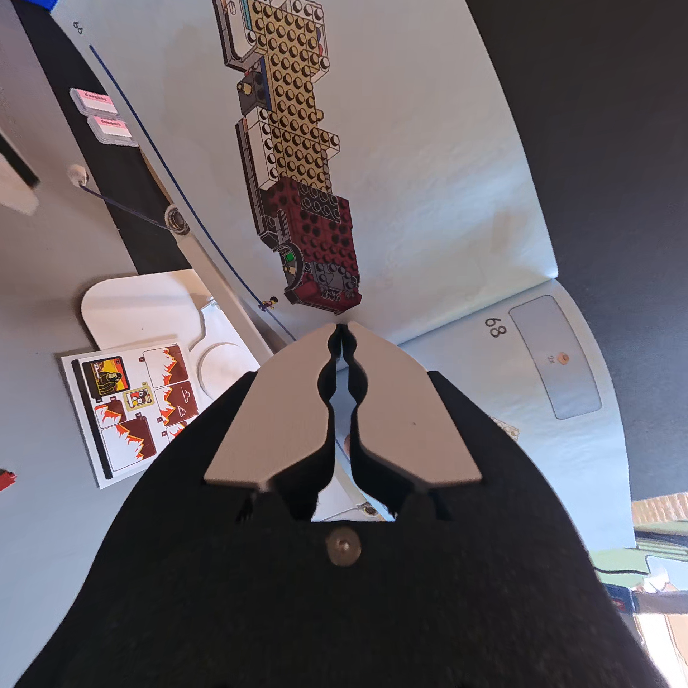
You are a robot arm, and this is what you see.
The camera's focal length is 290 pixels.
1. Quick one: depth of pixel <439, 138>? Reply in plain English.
It's roughly 4.0 inches from the lens.
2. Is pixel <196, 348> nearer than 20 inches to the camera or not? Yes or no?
yes
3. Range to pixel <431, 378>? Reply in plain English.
3.7 inches from the camera.
